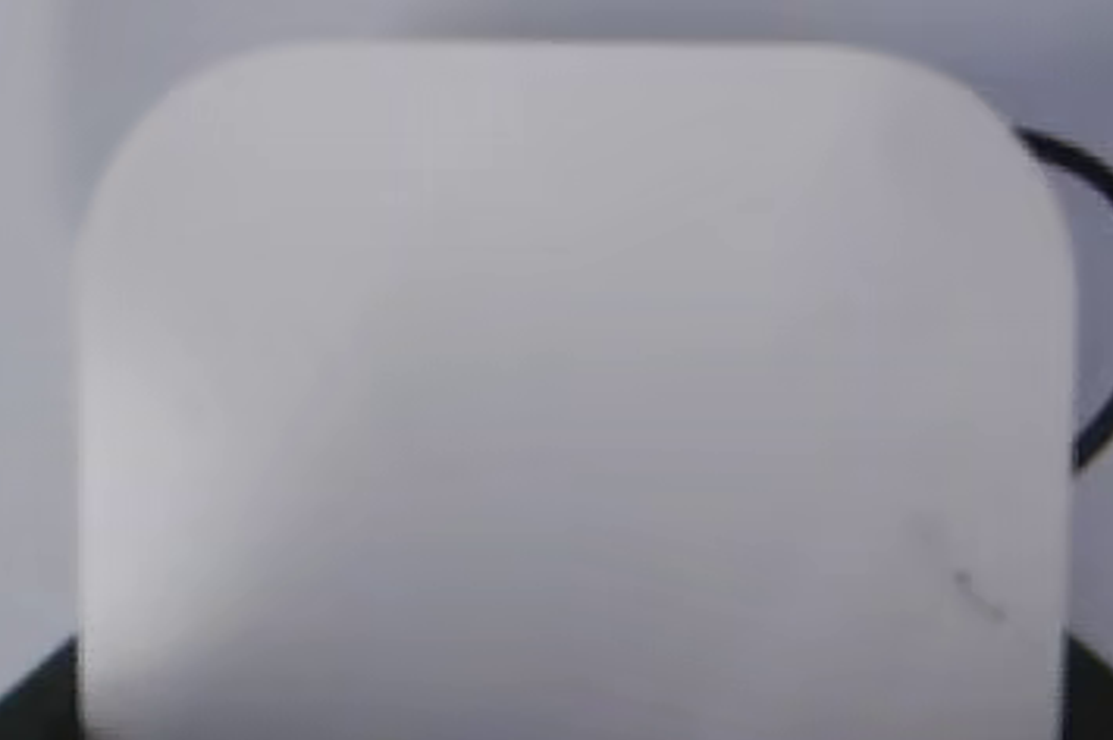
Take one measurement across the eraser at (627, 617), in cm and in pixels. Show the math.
Real size ≈ 6.2 cm
Opposite edges: (83, 617), (1064, 617)
Apparent size = 1064 − 83 = 981 px
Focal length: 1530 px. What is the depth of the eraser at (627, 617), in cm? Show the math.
Distance = focal length × real size ÷ apparent size = 1530 × 6.2 ÷ 981 = 9.7 cm
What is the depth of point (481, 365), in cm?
9.5
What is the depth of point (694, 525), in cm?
9.6
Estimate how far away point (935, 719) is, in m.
0.096
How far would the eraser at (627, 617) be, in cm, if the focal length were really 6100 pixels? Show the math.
Distance = focal length × real size ÷ apparent size = 6100 × 6.2 ÷ 981 = 38.6 cm
